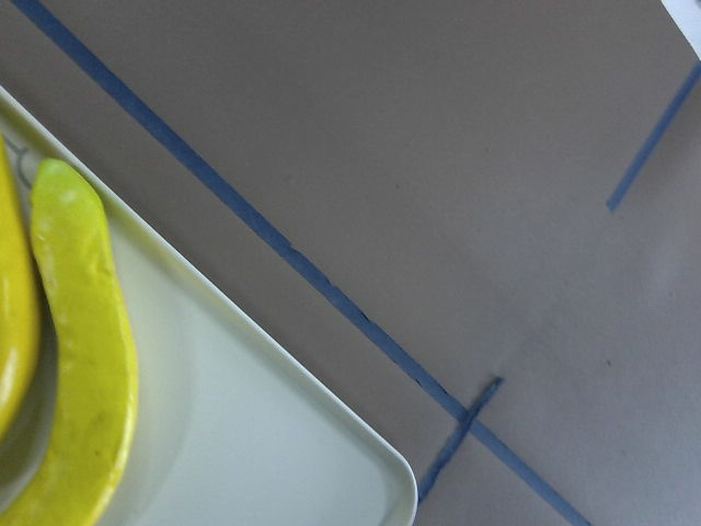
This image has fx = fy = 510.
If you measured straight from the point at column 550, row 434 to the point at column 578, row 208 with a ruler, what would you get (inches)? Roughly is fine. 7 inches
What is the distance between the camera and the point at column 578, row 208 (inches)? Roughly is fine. 15 inches
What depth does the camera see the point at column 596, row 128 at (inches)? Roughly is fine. 16 inches
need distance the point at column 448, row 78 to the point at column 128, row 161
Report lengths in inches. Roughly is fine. 8 inches
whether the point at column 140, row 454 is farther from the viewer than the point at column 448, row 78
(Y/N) N
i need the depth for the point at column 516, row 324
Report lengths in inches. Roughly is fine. 14 inches
